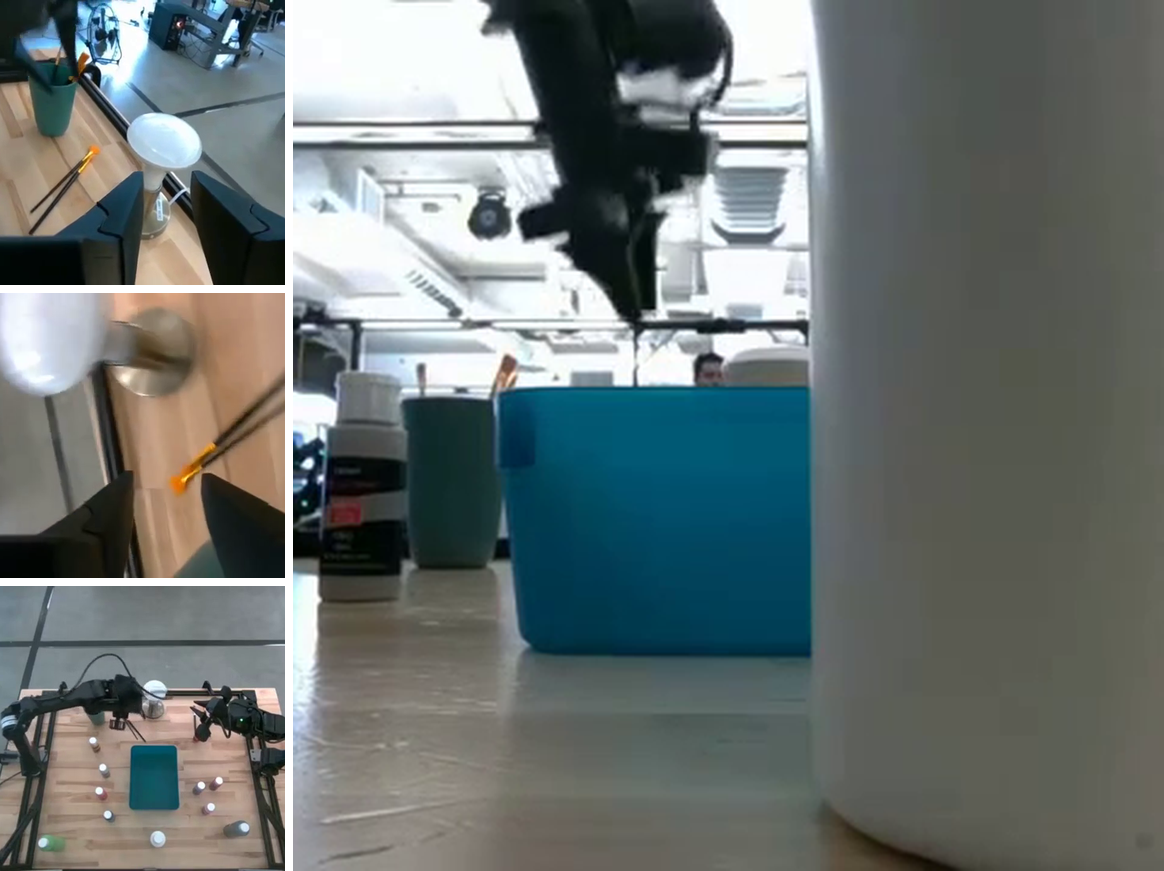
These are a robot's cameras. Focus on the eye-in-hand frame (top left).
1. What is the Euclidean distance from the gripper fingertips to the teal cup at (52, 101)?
0.396 m.
